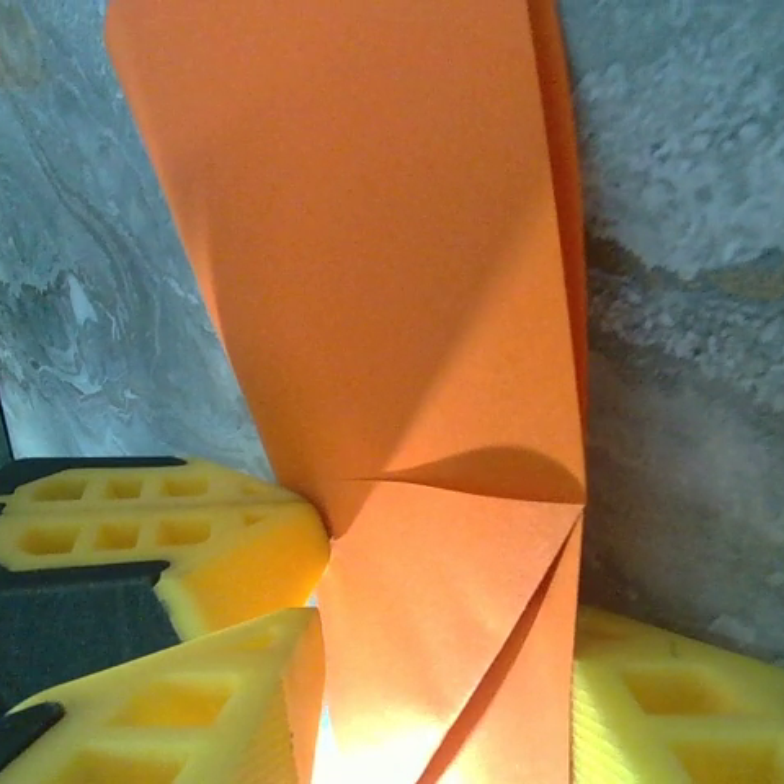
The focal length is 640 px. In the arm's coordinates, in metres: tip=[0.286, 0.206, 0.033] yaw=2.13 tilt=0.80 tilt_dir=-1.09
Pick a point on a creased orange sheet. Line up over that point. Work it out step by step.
Creased orange sheet: pixel (363, 159)
Going straight down, the gripper lands at: (496, 585)
Gap right in the image ≈ -0.027 m
Gap up in the image ≈ 0.065 m
Image right, in the arm's axes = (cos(yaw), sin(yaw)) = (cos(2.13), sin(2.13)) = (-0.531, 0.848)
Image up, in the arm's axes = (-sin(yaw), cos(yaw)) = (-0.848, -0.531)
Move = gap right × image right + gap up × image up = -0.027 × (-0.531, 0.848) + 0.065 × (-0.848, -0.531) = (-0.041, -0.057) m
Target = tip + move = (0.286, 0.206) + (-0.041, -0.057) = (0.245, 0.149) m
Distance to move = √((-0.041)² + (-0.057)²) = 0.070 m
Lined up already (within 0.02 m)? 0.070 ≥ 0.02, so no
